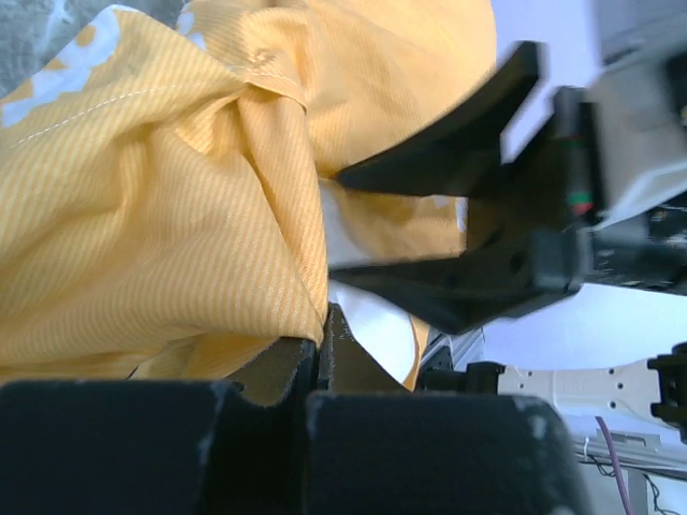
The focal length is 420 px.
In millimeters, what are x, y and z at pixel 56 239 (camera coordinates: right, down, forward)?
(-96, -7, 140)

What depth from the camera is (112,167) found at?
14.3 cm

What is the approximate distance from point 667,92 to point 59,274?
7.61 inches

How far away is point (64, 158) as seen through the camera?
13.0 centimetres

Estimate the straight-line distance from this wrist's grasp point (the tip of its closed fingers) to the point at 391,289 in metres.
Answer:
0.057

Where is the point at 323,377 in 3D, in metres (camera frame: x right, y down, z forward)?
(-0.004, 0.023, 0.083)

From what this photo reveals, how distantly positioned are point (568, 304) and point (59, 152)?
0.864 metres

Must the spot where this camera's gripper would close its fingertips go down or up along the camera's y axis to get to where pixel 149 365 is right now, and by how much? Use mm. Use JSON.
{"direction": "down", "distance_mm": 23}

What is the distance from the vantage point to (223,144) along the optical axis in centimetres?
16.5

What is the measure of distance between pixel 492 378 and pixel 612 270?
0.453 m

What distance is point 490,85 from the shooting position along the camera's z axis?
0.586 feet

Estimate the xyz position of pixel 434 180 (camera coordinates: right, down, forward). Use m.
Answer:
(0.051, -0.044, 0.230)

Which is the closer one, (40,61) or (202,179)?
(202,179)

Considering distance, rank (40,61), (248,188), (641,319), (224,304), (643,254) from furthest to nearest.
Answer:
(641,319), (40,61), (643,254), (248,188), (224,304)

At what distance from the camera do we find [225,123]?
16.7cm

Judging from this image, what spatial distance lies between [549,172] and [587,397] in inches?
16.41

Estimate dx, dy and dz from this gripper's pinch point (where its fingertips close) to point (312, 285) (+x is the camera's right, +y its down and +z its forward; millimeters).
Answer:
(-4, -9, -9)

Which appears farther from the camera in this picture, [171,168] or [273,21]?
[273,21]

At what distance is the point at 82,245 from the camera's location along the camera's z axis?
0.144 metres

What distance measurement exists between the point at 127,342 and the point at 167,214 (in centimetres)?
4.6

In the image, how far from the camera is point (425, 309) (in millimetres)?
207

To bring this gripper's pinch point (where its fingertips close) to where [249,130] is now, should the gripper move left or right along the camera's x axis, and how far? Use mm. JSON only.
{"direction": "left", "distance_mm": 30}

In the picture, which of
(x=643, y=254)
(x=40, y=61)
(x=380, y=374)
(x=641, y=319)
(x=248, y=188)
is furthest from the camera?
(x=641, y=319)

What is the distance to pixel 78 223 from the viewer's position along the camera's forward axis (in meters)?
0.143

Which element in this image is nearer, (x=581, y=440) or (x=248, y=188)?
(x=248, y=188)

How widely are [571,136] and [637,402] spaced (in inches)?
15.84

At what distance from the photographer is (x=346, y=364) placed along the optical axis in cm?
8.9
